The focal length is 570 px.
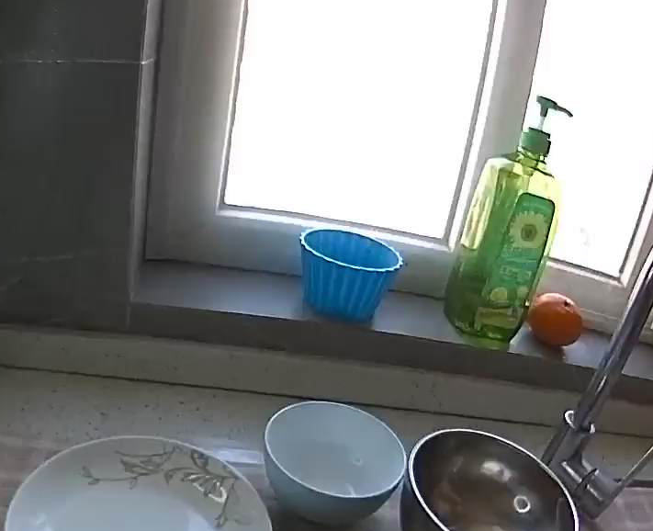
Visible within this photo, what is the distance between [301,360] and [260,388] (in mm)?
54

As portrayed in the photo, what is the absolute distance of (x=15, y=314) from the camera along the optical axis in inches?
20.59

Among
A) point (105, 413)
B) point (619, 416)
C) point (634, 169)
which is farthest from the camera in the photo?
point (634, 169)

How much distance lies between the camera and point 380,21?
0.62 meters

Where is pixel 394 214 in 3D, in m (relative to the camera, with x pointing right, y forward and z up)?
(0.087, 0.718, 0.066)

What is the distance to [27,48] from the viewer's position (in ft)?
1.40

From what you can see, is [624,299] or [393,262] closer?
[393,262]

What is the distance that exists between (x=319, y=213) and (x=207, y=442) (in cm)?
32.2

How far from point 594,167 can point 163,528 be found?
2.437ft

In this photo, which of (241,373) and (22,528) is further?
(241,373)

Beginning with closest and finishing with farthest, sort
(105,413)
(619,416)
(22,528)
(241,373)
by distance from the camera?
(22,528)
(105,413)
(241,373)
(619,416)

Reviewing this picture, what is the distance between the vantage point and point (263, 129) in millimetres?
650

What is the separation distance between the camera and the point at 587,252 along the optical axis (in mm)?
828

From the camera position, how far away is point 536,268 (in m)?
0.61

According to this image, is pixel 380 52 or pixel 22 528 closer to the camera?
pixel 22 528

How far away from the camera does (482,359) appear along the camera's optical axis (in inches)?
25.00

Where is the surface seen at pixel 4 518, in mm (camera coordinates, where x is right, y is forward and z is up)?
(-226, 322, -174)

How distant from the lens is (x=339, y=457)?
17.13 inches

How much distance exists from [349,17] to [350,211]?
0.787 ft

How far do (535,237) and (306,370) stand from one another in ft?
0.96

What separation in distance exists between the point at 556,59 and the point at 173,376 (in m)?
0.63

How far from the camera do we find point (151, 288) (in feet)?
1.89

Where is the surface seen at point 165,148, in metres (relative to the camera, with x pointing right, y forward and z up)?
(-0.170, 0.600, 0.134)
